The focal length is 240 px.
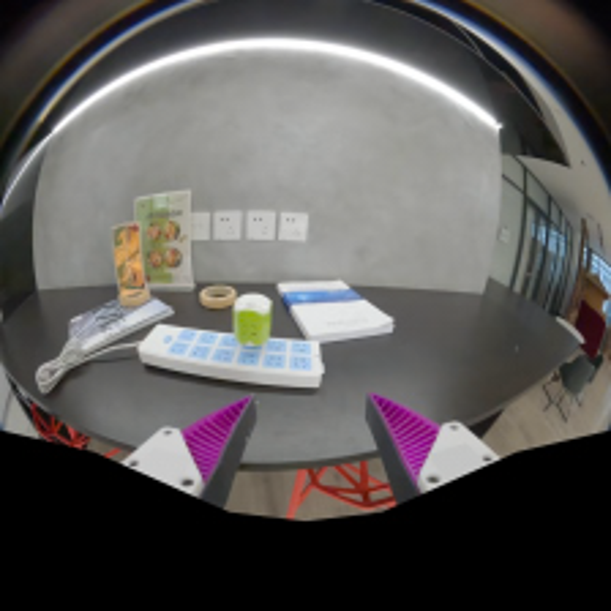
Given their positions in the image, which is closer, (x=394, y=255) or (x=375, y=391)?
(x=375, y=391)

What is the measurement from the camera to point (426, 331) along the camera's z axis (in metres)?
0.561

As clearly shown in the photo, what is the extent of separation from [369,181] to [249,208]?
0.390m

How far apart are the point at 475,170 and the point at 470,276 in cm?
48.9

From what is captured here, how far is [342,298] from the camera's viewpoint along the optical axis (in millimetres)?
646

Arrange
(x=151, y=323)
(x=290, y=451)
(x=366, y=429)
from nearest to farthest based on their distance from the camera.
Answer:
(x=290, y=451), (x=366, y=429), (x=151, y=323)

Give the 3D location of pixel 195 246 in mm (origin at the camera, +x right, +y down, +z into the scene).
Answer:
(-351, -184, 684)

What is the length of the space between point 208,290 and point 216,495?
2.022 ft

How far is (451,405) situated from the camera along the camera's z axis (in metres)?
0.324

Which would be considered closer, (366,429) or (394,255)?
(366,429)

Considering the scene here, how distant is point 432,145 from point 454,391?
2.683ft

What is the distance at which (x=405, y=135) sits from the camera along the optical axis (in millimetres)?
612

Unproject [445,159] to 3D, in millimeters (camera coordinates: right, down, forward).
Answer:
(533, -553, 659)

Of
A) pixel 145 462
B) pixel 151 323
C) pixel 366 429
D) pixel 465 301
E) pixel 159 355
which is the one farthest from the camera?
pixel 465 301

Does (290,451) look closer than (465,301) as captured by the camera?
Yes

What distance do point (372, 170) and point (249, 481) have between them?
149.2cm

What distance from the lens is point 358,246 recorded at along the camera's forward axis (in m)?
0.765

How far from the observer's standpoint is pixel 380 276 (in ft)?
2.697

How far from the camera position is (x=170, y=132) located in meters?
0.504

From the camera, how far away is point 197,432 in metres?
0.099

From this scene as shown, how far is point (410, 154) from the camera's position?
64.6 centimetres

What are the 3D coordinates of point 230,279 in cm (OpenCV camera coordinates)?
(-24.5, -8.2, 74.8)

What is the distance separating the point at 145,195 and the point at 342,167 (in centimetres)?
63.8
